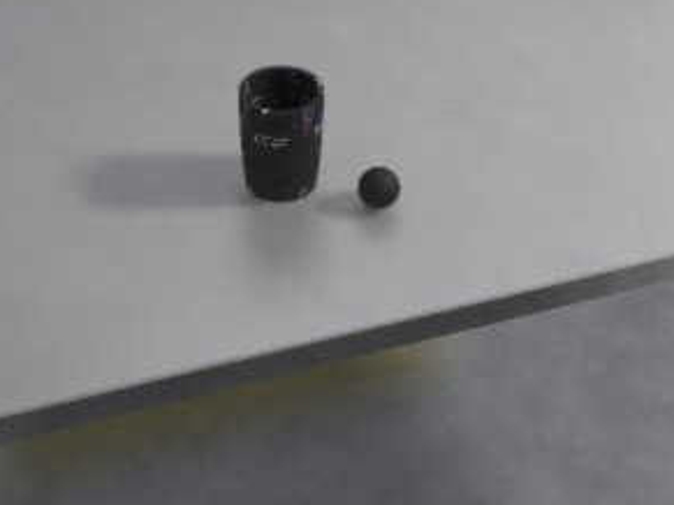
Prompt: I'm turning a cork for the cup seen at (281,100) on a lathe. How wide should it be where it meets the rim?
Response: 2.2 inches.

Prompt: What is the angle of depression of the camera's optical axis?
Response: 43°.

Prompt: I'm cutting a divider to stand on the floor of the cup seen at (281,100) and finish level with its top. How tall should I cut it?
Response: 3.4 inches.

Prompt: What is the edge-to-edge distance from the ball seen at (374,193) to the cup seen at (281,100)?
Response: 1.3 inches.

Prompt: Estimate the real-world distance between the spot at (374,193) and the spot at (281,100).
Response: 4.2 inches.

